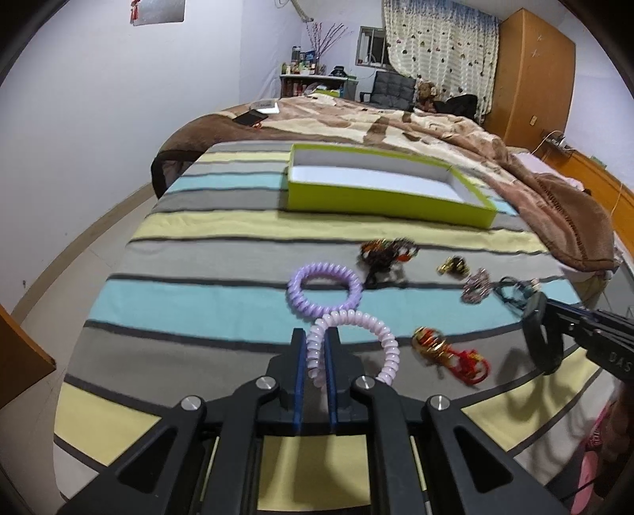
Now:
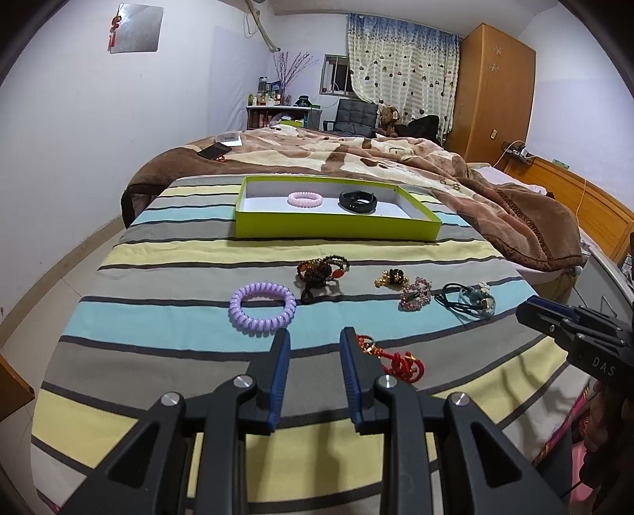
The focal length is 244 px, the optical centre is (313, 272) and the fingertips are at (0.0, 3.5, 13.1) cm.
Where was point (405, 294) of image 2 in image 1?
[468, 285]
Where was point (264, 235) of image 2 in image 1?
[320, 209]
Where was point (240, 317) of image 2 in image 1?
[301, 302]
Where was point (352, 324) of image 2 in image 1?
[418, 315]
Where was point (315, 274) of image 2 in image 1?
[382, 257]
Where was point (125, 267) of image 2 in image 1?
[161, 240]
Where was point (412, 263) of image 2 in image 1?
[470, 251]
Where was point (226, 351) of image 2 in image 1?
[286, 343]
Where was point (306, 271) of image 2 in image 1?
[370, 252]
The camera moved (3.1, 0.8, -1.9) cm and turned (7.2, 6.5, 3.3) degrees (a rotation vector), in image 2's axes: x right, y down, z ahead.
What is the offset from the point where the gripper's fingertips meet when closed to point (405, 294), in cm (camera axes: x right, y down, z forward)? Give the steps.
Same point in image 1: (468, 285)
Lens distortion: too large to triangulate
Depth: about 21.5 cm
Right of the camera: about 8.5 cm
Down from the camera: about 2.1 cm
Offset = (right, down, depth) - fingertips = (8.5, 2.1, 21.5) - (0.0, 3.5, 13.1) = (8.5, -1.4, 8.4) cm
Between the fingers? no
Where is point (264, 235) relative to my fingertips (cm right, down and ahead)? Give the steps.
Same point in image 1: (320, 209)
Lens distortion: small
With the camera's turn undone = (320, 209) rotated by (-7.2, -6.5, -3.3) degrees = (290, 241)
Parallax in x = 290 - 264 = 26 px
Pixels from centre = 290 - 313 = -23 px
Depth = (focal length * move right - pixels from centre * move ahead) / parallax = (244 * 3.1 - (-23) * (-1.9)) / 26 = (756.4 - 43.7) / 26 = 712.7 / 26 = 27.4 cm
Right of the camera = (x - centre x) * depth / focal length = (264 - 313) * 27.4 / 244 = -5.5 cm
Down from the camera = (y - centre y) * depth / focal length = (235 - 272) * 27.4 / 244 = -4.2 cm
Offset = (right, down, depth) - fingertips = (-5.5, -4.2, 27.4) - (0.0, 3.5, 13.1) = (-5.5, -7.7, 14.3) cm
Between the fingers? no
